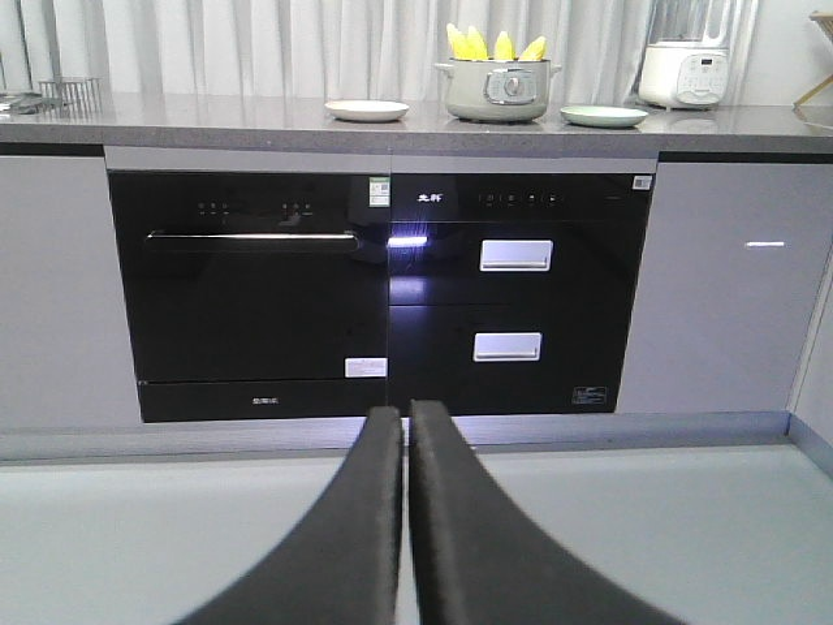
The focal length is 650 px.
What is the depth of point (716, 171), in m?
1.437
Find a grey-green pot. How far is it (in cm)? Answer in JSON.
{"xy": [495, 91], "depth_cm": 141.4}
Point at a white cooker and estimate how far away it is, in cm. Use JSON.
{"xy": [683, 73], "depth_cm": 176.0}
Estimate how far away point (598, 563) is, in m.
1.325
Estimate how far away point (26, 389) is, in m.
1.519
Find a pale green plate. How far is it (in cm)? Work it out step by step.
Pixel: (605, 116)
Endpoints: (561, 115), (644, 118)
Span in pixels = sqrt((644 - 561)^2 + (118 - 115)^2) = 83 px
True span ≈ 17.7 cm
Distance = focal length * true span / span in pixels = 650 * 17.7 / 83 = 138.6 cm
